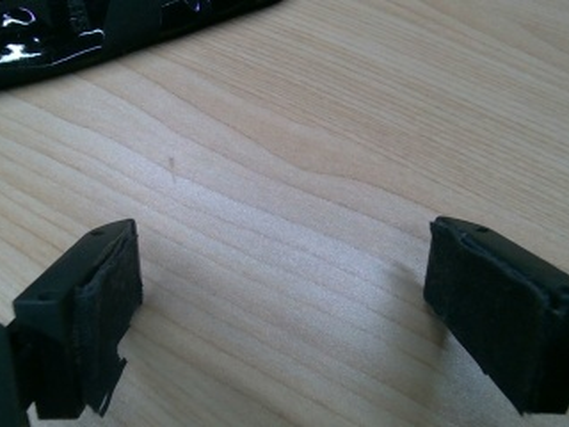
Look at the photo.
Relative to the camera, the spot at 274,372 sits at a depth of 97 millimetres.
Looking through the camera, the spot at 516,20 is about 174 millimetres away.
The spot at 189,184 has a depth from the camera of 120 millimetres.
